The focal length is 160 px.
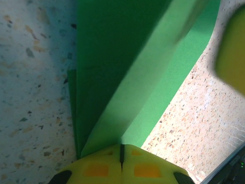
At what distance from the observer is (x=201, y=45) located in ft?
0.364

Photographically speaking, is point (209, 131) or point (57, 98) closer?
point (57, 98)

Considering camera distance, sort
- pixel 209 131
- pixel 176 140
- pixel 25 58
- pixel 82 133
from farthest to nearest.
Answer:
pixel 209 131, pixel 176 140, pixel 82 133, pixel 25 58

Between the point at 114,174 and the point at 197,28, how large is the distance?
9.8 cm

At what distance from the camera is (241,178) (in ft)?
1.018

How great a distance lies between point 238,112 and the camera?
0.240m

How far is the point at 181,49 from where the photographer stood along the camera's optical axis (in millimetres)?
101

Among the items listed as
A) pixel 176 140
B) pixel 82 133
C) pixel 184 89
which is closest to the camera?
pixel 82 133

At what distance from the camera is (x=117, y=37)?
64 mm

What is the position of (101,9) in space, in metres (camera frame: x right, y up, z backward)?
(-0.008, 0.030, -0.058)

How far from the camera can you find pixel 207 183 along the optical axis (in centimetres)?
27.3

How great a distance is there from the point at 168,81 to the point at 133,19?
0.051 m

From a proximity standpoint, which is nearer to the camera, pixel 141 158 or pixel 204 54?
pixel 141 158

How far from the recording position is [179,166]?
0.531ft

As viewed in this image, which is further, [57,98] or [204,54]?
[204,54]

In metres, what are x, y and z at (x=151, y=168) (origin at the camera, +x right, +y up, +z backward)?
(0.012, -0.032, -0.067)

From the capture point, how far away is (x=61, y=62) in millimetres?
58

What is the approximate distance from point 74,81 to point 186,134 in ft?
0.399

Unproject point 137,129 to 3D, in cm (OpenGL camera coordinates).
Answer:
(0.9, -2.3, -9.8)

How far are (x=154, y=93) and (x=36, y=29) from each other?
70mm

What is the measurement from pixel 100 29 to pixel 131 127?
5.7 cm

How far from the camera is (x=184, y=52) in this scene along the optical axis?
0.103m

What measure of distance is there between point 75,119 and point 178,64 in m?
0.072
